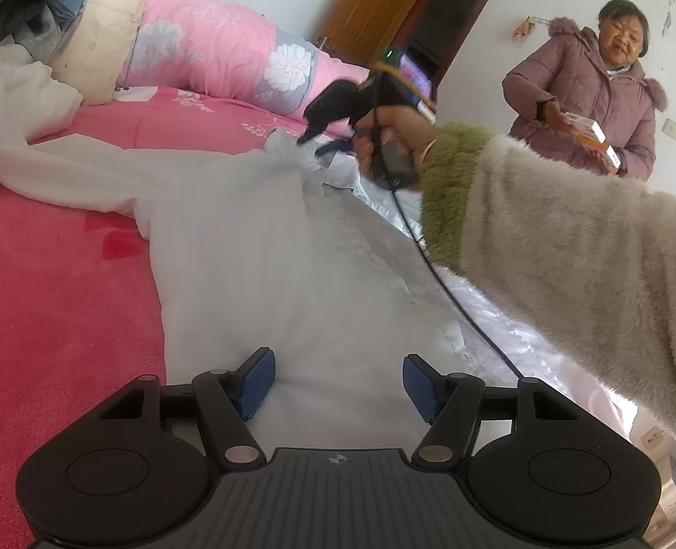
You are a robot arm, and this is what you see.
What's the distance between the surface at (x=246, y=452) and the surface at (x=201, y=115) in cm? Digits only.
56.5
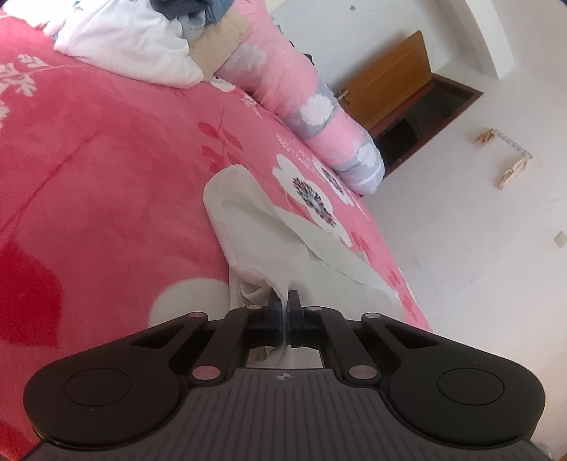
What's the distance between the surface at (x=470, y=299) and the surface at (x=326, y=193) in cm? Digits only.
122.0
